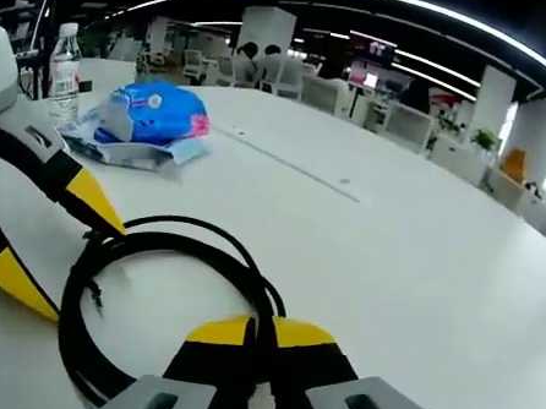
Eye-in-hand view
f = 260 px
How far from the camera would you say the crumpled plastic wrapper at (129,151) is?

I'd say 25 cm.

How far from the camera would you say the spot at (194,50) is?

I'd say 409 cm.

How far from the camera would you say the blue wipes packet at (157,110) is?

I'd say 29 cm.

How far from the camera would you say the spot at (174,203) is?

I'd say 23 cm.

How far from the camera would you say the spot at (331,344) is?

I'd say 8 cm.

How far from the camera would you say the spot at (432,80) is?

I'd say 409 cm.

